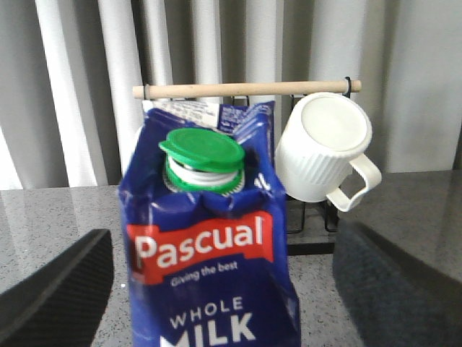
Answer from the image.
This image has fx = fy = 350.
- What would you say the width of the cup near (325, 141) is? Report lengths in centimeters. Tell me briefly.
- Around 8.6 centimeters across.
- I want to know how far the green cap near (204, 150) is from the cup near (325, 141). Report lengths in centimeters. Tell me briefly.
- approx 21.5 centimeters
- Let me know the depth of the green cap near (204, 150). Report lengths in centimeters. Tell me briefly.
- It's roughly 12.8 centimeters from the lens.
